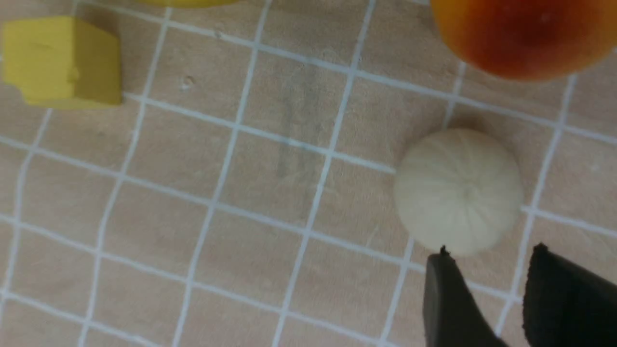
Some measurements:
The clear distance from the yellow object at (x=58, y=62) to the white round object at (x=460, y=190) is 0.148 m.
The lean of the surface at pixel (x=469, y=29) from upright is 17 deg.
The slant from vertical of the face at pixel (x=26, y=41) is 85 deg.
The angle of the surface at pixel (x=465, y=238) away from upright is 57 deg.
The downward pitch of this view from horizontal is 81 deg.
